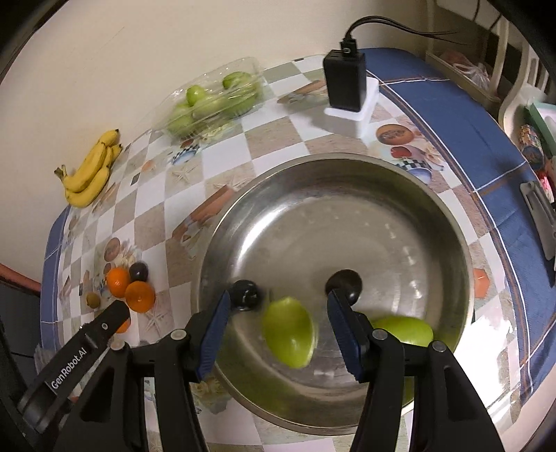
Query: Which is closer to where the photo was taken from, the spot at (180, 132) or the round stainless-steel bowl near (400, 209)?
Result: round stainless-steel bowl near (400, 209)
Query: What's the distance to the spot at (273, 75) from the camera position? (in metres) Digits only.
Result: 0.316
Query: What is the distance between the camera and the spot at (292, 121)? (in metres) Digits only.
Result: 0.255
